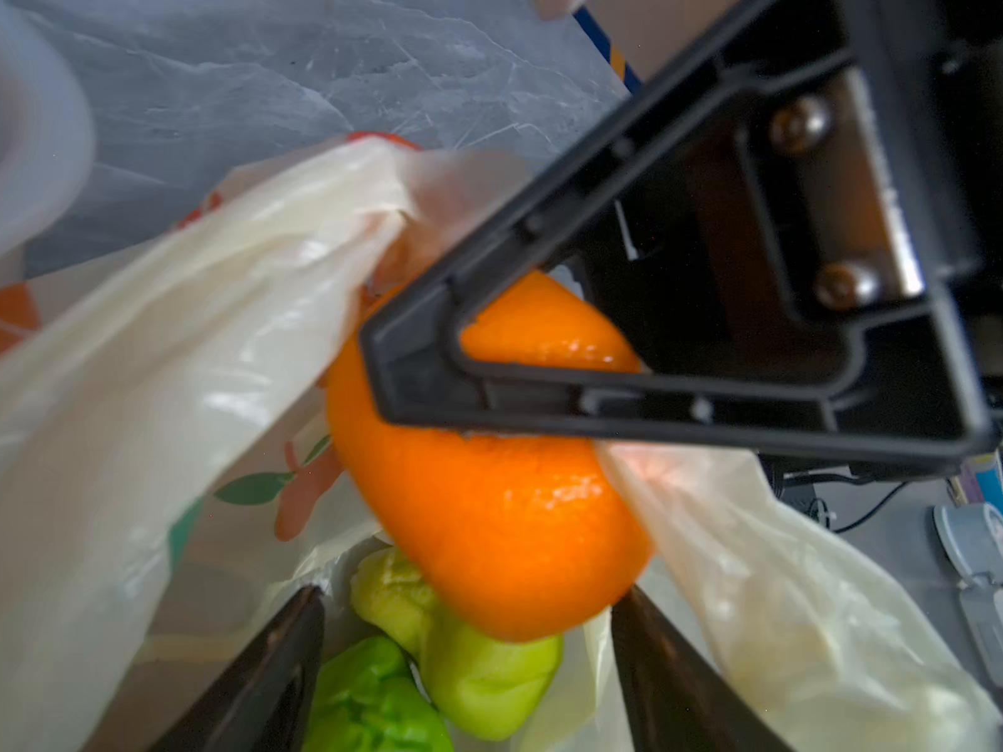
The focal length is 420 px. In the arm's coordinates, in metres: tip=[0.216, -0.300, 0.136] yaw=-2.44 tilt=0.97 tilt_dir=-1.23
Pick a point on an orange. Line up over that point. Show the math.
Orange: at (515, 528)
Spot straight below the gripper: (466, 612)
Offset right in the image ≈ -0.010 m (as if seen from straight overhead; perspective puts the point's pixel right of the landing spot)
Offset up in the image ≈ 0.014 m
Image right, in the arm's axes = (cos(yaw), sin(yaw)) = (cos(-2.44), sin(-2.44)) = (-0.764, -0.645)
Image up, in the arm's axes = (-sin(yaw), cos(yaw)) = (0.645, -0.764)
Move = offset right * image right + offset up * image up = -0.010 * (-0.764, -0.645) + 0.014 * (0.645, -0.764) = (0.017, -0.004) m
Target = tip + move = (0.216, -0.300) + (0.017, -0.004) = (0.233, -0.304) m
Length of the move = sqrt(0.017^2 + (-0.004)^2) = 0.017 m
Lined up to begin with (within 0.02 m)? 0.017 < 0.02, so yes
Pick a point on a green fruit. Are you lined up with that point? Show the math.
Green fruit: at (486, 680)
Spot straight below the gripper: (466, 612)
Offset right in the image ≈ 0.037 m
Offset up in the image ≈ -0.025 m
Image right, in the arm's axes = (cos(yaw), sin(yaw)) = (cos(-2.44), sin(-2.44)) = (-0.764, -0.645)
Image up, in the arm's axes = (-sin(yaw), cos(yaw)) = (0.645, -0.764)
Move = offset right * image right + offset up * image up = 0.037 * (-0.764, -0.645) + (-0.025) * (0.645, -0.764) = (-0.044, -0.005) m
Target = tip + move = (0.216, -0.300) + (-0.044, -0.005) = (0.172, -0.305) m
Length of the move = sqrt((-0.044)^2 + (-0.005)^2) = 0.044 m
Lined up (within 0.02 m)? 0.044 >= 0.02, so no
